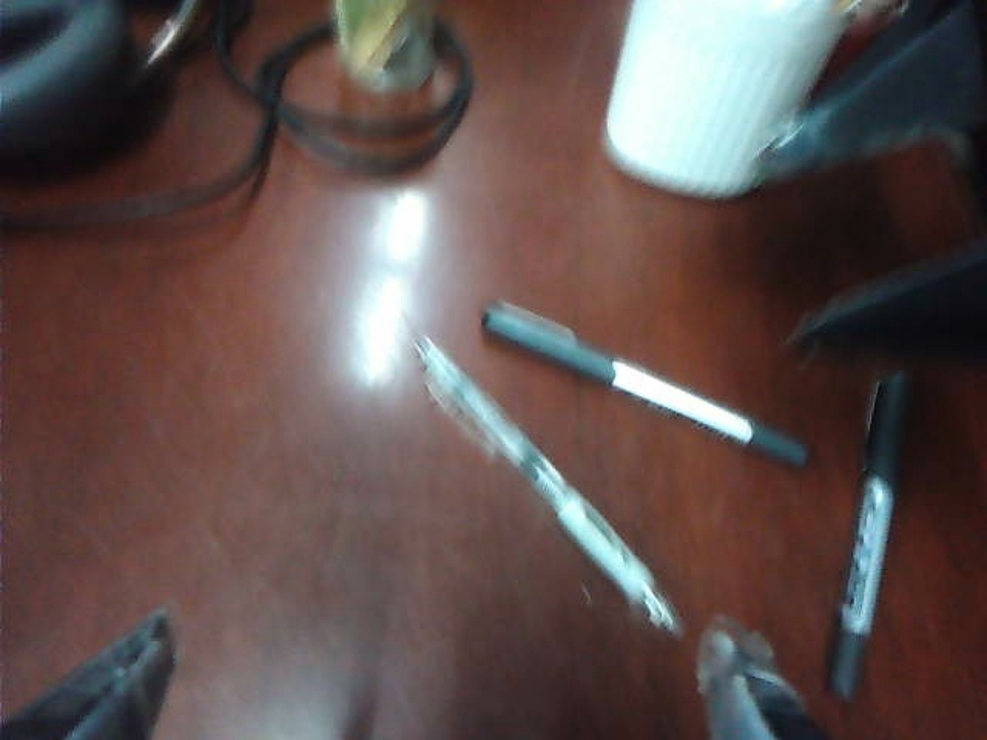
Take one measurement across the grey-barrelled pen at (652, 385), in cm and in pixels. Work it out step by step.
Actual span ≈ 13.8 cm
Edge pixels: (486, 311), (807, 455)
Span in pixels = √((807 - 486)² + (455 - 311)²) = 352 px
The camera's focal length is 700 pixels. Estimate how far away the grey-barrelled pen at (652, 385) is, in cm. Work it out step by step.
Distance from the camera = focal length · actual span / span in pixels = 700 · 13.8 / 352 = 27.4 cm
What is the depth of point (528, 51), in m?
0.40
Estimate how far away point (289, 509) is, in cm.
24.7
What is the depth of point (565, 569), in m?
0.24
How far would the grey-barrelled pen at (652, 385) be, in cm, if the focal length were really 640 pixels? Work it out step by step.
Distance from the camera = focal length · actual span / span in pixels = 640 · 13.8 / 352 = 25.1 cm
